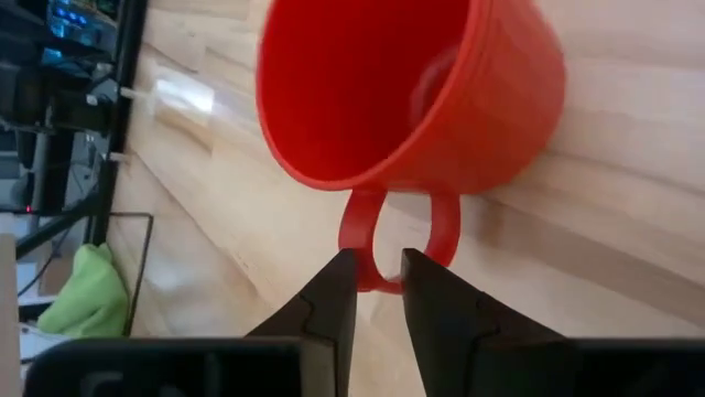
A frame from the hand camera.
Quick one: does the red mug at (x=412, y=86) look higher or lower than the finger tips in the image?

higher

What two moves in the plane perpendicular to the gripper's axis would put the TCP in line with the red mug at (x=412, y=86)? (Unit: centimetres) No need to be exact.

right 2 cm; up 5 cm

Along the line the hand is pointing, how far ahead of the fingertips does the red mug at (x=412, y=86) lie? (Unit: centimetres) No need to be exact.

approximately 8 cm

